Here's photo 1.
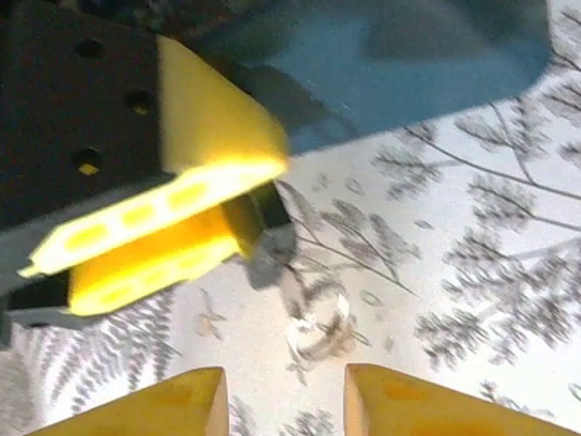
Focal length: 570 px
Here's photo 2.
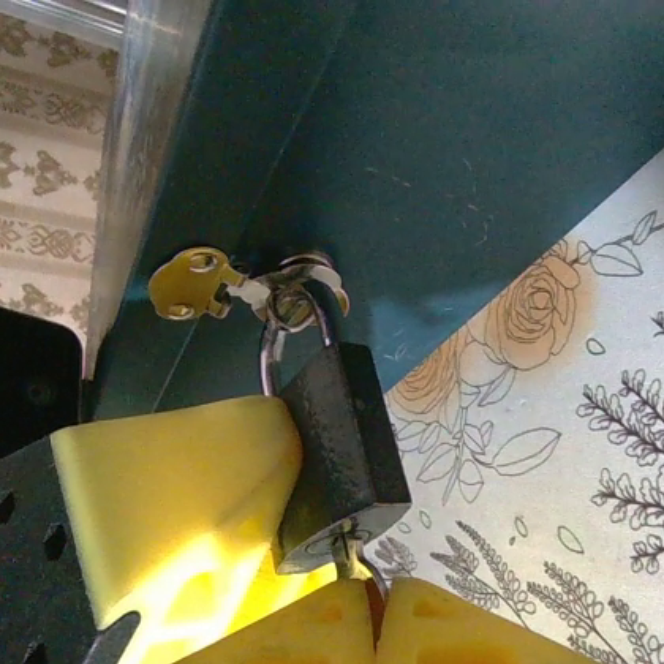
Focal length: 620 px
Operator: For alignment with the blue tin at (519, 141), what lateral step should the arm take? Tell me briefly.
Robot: For the blue tin at (519, 141): 0.9 inches to the right.
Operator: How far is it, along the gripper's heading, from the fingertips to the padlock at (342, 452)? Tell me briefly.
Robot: 0.3 inches along the approach axis.
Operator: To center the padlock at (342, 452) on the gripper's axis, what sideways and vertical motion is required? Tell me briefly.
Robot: Roughly 0.2 inches to the left and 0.9 inches up.
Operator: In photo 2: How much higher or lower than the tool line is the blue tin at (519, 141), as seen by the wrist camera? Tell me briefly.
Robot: Should be 2.5 inches up.
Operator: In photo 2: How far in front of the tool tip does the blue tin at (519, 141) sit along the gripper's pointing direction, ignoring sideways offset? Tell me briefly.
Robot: Approximately 1.3 inches.
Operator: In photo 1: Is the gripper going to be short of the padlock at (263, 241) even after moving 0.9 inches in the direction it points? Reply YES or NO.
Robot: YES.
